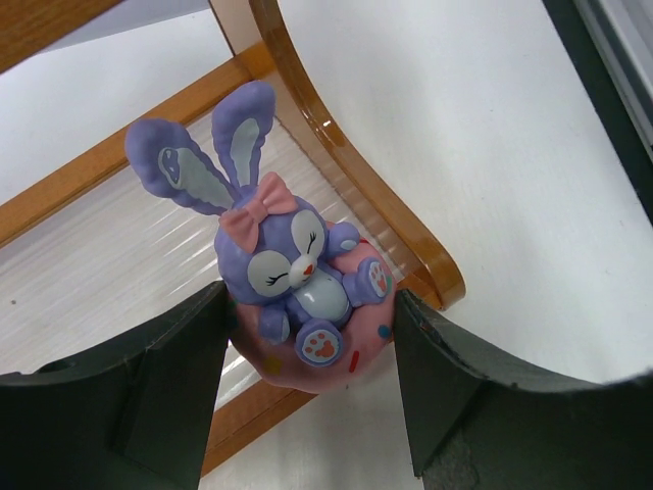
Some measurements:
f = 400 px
(1) Farther one, the surface at (286, 94) or the surface at (200, 278)?
A. the surface at (200, 278)
B. the surface at (286, 94)
Solution: A
(2) How much distance separates the camera from the surface at (648, 346)?
A. 3.2 in
B. 6.2 in
Solution: B
(3) How far is the surface at (579, 77) from me, looking through this camera?
A. 26.2 in
B. 8.5 in
C. 14.9 in
Solution: B
